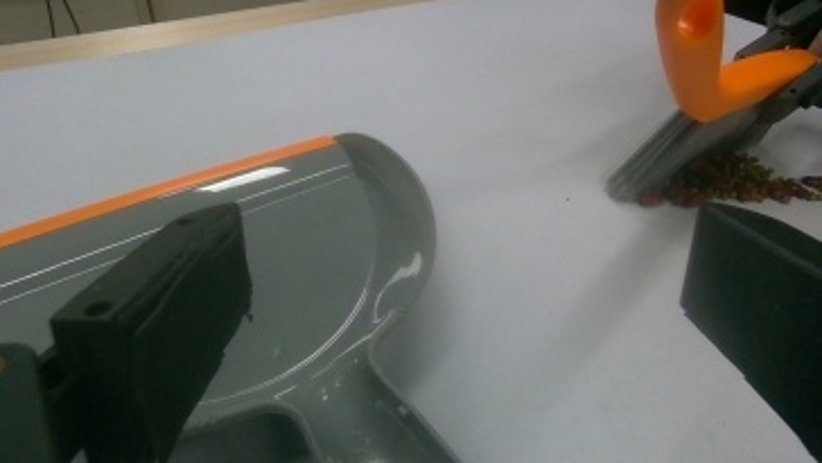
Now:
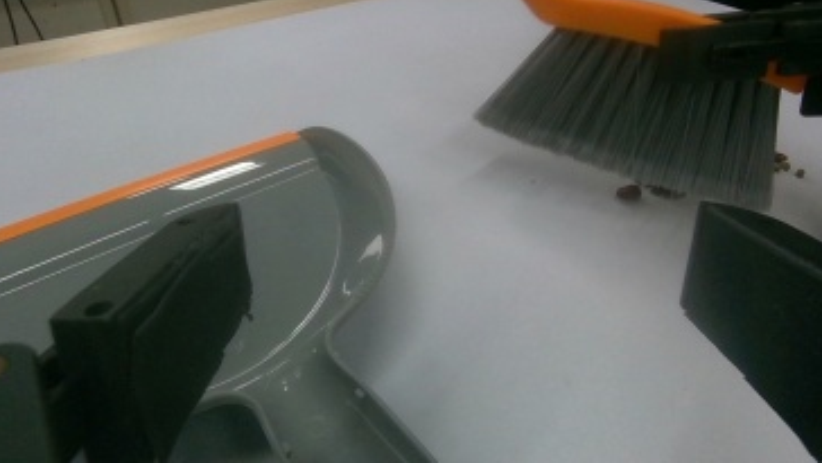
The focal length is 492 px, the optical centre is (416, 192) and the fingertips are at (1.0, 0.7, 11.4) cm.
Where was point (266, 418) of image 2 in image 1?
[310, 430]
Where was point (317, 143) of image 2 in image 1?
[352, 149]
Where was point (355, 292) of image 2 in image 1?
[395, 305]
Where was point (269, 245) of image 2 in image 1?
[301, 251]
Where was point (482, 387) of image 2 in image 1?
[519, 407]
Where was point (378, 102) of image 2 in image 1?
[414, 109]
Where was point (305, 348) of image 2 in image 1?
[347, 358]
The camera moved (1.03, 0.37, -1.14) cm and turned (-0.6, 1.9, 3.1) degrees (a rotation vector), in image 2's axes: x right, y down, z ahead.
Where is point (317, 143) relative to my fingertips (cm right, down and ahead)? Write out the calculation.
Match in image 1: (352, 149)
Lens distortion: small
Corrected for the turn = (352, 149) rotated by (0.6, -1.9, -3.1) degrees = (333, 148)
Disparity in x = 333 - 317 = 16 px
Pixels from centre = 333 - 416 = -83 px
Depth = (focal length * move right - pixels from centre * move ahead) / disparity = (492 * 1.03 - (-83) * (-1.14)) / 16 = (506.76 - 94.62) / 16 = 412.14 / 16 = 25.8 cm
Right of the camera = (x - centre x) * depth / focal length = (317 - 416) * 25.8 / 492 = -5.2 cm
Down from the camera = (y - centre y) * depth / focal length = (143 - 192) * 25.8 / 492 = -2.6 cm
Offset = (right, down, depth) - fingertips = (-5.2, -2.6, 25.8) - (1.0, 0.7, 11.4) = (-6.2, -3.3, 14.4) cm
Is that point where the fingertips would close? no
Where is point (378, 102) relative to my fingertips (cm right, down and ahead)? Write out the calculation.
Match in image 1: (414, 109)
Lens distortion: small
Corrected for the turn = (414, 109) rotated by (0.6, -1.9, -3.1) degrees = (393, 104)
Disparity in x = 393 - 378 = 15 px
Pixels from centre = 393 - 416 = -23 px
Depth = (focal length * move right - pixels from centre * move ahead) / disparity = (492 * 1.03 - (-23) * (-1.14)) / 15 = (506.76 - 26.22) / 15 = 480.54 / 15 = 32.0 cm
Right of the camera = (x - centre x) * depth / focal length = (378 - 416) * 32.0 / 492 = -2.5 cm
Down from the camera = (y - centre y) * depth / focal length = (102 - 192) * 32.0 / 492 = -5.9 cm
Offset = (right, down, depth) - fingertips = (-2.5, -5.9, 32.0) - (1.0, 0.7, 11.4) = (-3.5, -6.6, 20.6) cm
Is that point where the fingertips would close? no
